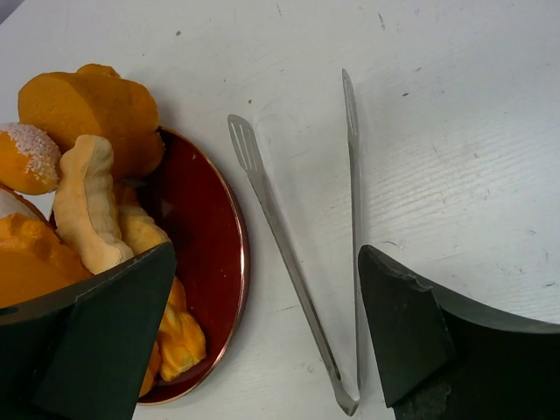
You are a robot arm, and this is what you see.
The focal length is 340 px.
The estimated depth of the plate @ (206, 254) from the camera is 35.7 cm.
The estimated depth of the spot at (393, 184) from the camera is 28.1 cm.
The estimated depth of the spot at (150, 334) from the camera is 12.5 cm.
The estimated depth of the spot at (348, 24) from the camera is 30.3 cm.
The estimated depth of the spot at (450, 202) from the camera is 26.2 cm.
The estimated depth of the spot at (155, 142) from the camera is 35.5 cm.
